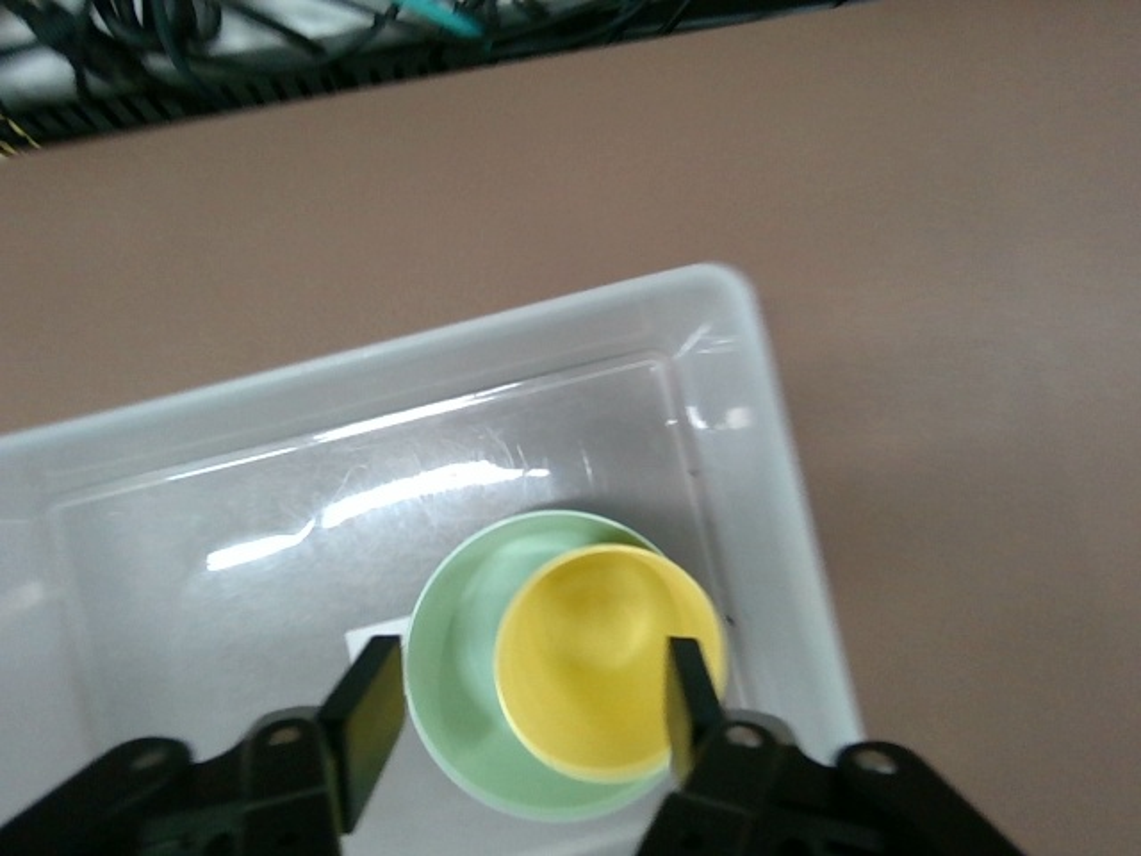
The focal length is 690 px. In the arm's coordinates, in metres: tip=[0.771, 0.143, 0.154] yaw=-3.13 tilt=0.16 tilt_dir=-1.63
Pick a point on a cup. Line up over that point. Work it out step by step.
Cup: pixel (589, 625)
Spot straight below the gripper: (547, 619)
Offset right in the image ~ 0.016 m
Offset up in the image ~ -0.004 m
Image right, in the arm's axes = (cos(yaw), sin(yaw)) = (cos(-3.13), sin(-3.13)) = (-1.000, -0.012)
Image up, in the arm's axes = (-sin(yaw), cos(yaw)) = (0.012, -1.000)
Move = offset right * image right + offset up * image up = 0.016 * (-1.000, -0.012) + (-0.004) * (0.012, -1.000) = (-0.016, 0.004) m
Target = tip + move = (0.771, 0.143) + (-0.016, 0.004) = (0.755, 0.147) m
Length of the move = sqrt((-0.016)**2 + 0.004**2) = 0.016 m
Already lined up (within 0.02 m)? 0.016 < 0.02, so yes
